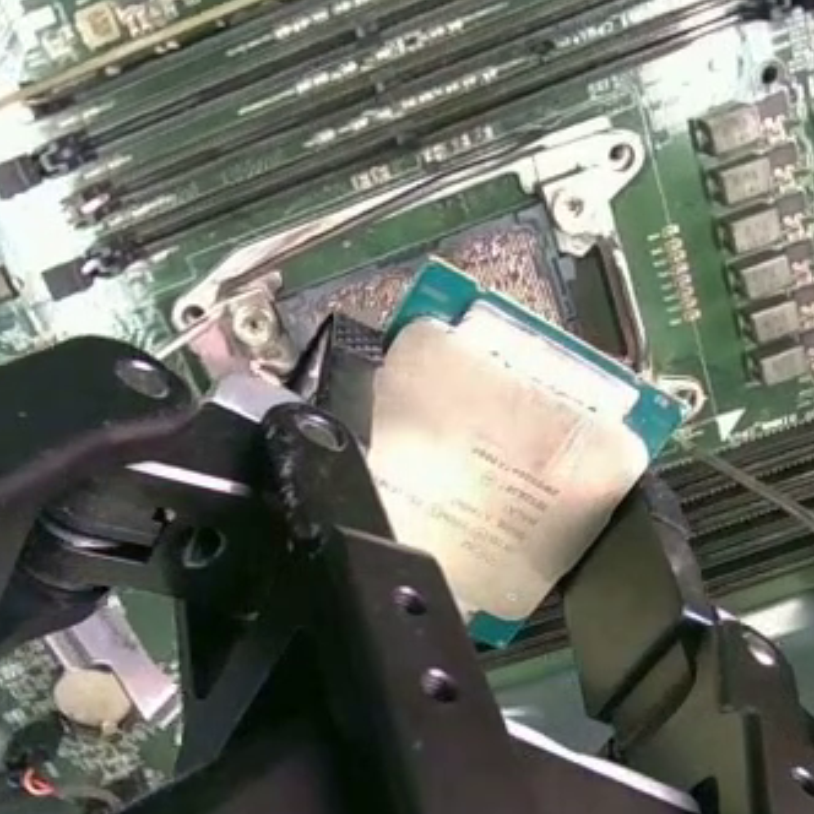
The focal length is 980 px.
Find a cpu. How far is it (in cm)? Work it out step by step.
Location: (511, 471)
Edges: (373, 363), (597, 535)
Span in pixels = sqrt((597 - 373)^2 + (535 - 363)^2) = 282 px
True span ≈ 4.5 cm
Distance = focal length * true span / span in pixels = 980 * 4.5 / 282 = 15.6 cm
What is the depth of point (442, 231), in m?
0.201
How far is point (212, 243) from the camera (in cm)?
20.0
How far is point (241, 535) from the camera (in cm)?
11.0
